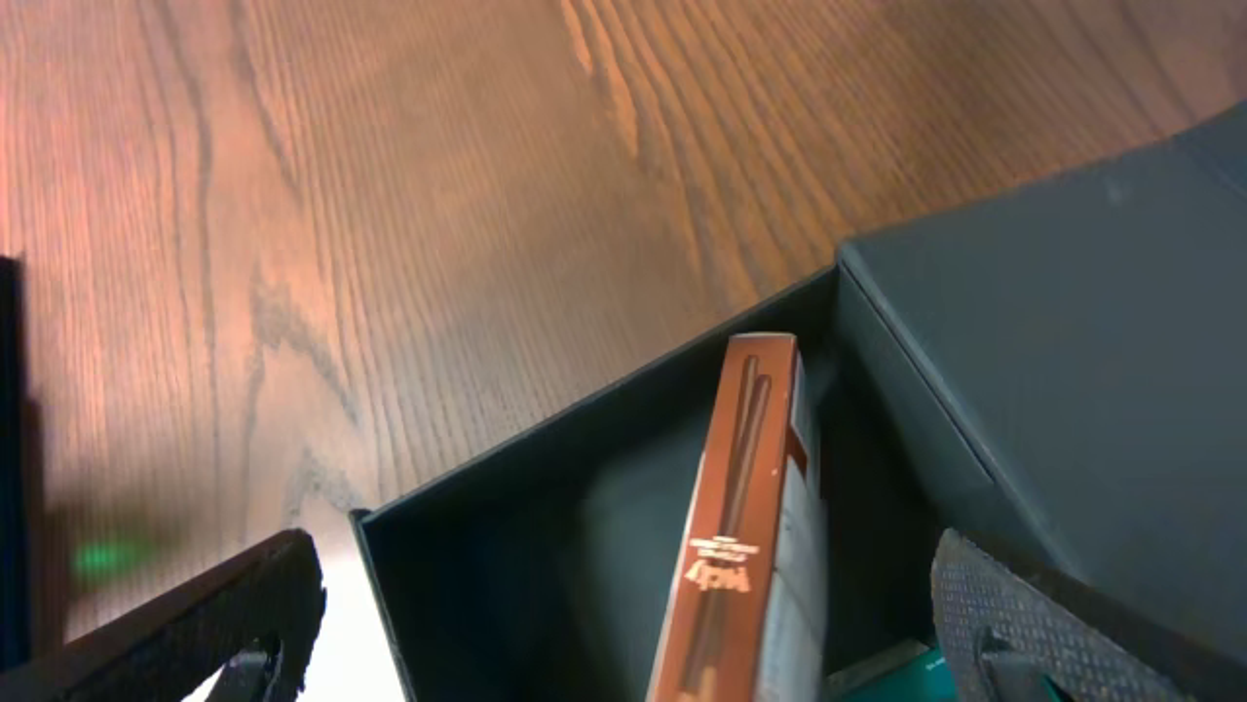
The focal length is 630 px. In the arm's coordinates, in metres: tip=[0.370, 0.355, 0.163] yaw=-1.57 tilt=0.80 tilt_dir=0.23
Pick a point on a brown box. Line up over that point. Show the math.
Brown box: pixel (747, 605)
Going straight down, the gripper lands at: (671, 578)
Offset right in the image ≈ 0.017 m
Offset up in the image ≈ -0.005 m
Image right, in the arm's axes = (cos(yaw), sin(yaw)) = (cos(-1.57), sin(-1.57)) = (0.001, -1.000)
Image up, in the arm's axes = (-sin(yaw), cos(yaw)) = (1.000, 0.001)
Move = offset right * image right + offset up * image up = 0.017 * (0.001, -1.000) + (-0.005) * (1.000, 0.001) = (-0.005, -0.017) m
New position = tip + move = (0.370, 0.355) + (-0.005, -0.017) = (0.365, 0.338) m
Distance to move = sqrt((-0.005)^2 + (-0.017)^2) = 0.018 m
Lined up to begin with (within 0.02 m)? 0.018 < 0.02, so yes
